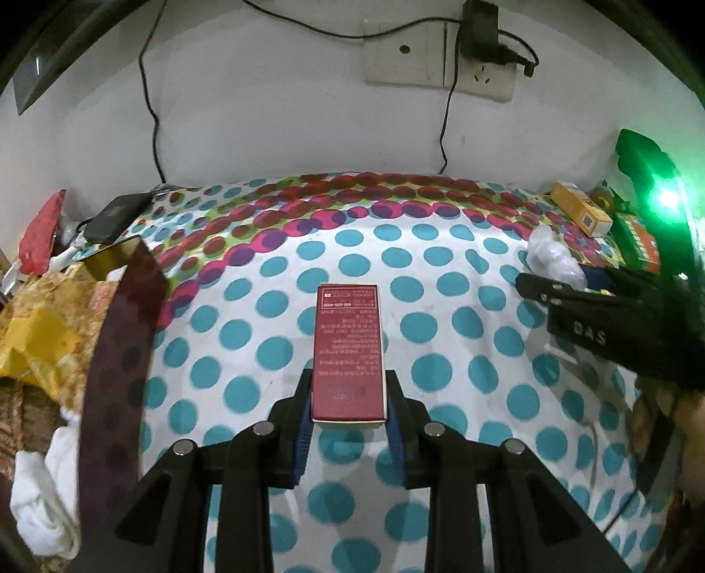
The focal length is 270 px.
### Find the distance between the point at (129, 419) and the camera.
120 millimeters

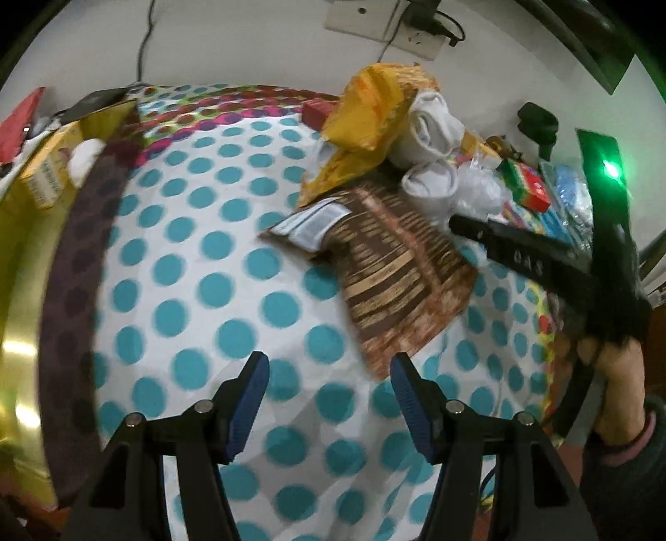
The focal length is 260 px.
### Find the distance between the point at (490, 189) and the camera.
175 millimeters

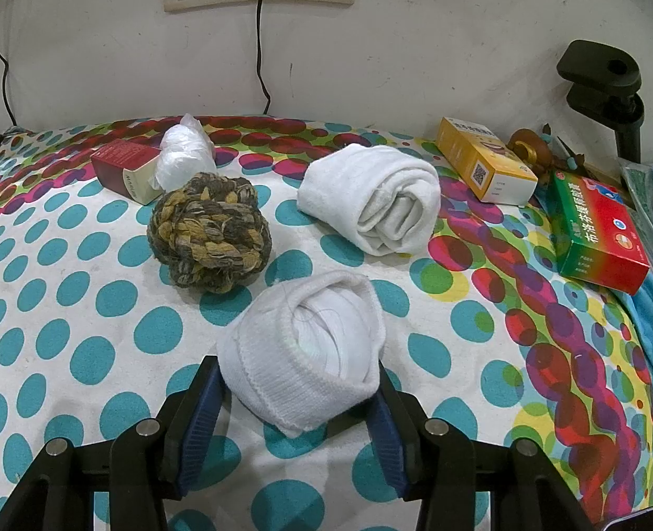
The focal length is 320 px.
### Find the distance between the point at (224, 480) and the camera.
92 millimeters

